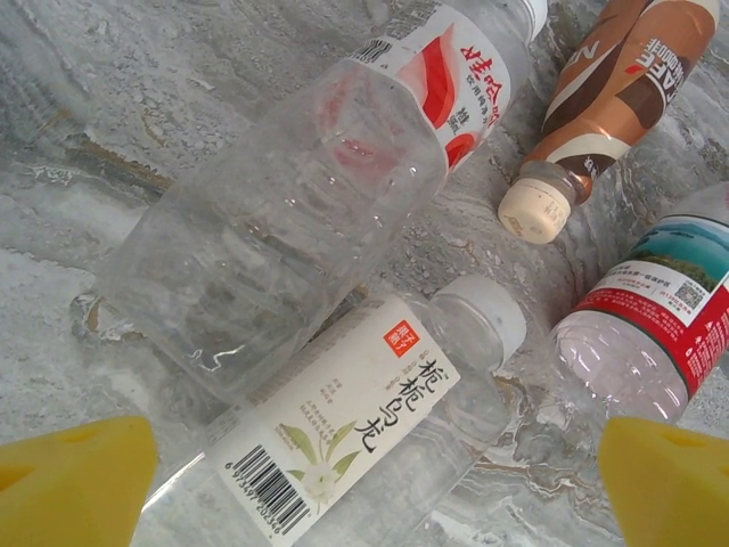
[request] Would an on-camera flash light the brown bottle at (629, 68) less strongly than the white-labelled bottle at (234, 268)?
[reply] yes
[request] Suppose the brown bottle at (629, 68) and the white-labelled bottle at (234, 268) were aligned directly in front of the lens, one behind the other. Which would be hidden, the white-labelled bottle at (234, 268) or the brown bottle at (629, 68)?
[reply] the brown bottle
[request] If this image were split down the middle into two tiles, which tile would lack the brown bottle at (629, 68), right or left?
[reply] left
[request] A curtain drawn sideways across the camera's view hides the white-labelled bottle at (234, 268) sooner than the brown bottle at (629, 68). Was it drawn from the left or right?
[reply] left
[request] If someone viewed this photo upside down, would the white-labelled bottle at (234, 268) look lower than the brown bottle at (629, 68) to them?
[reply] no
